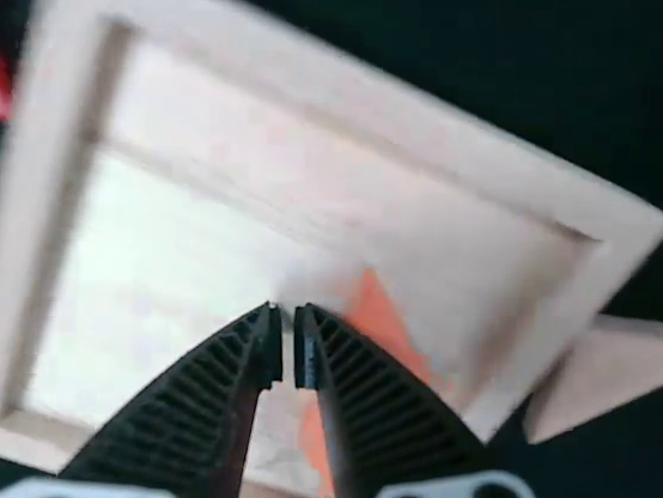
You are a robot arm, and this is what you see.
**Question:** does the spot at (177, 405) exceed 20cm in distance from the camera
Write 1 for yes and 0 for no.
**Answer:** 0

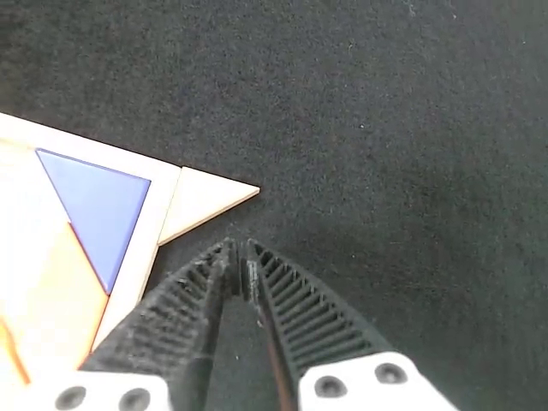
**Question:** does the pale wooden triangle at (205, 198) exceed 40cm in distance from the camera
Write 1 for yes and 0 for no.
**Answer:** 0

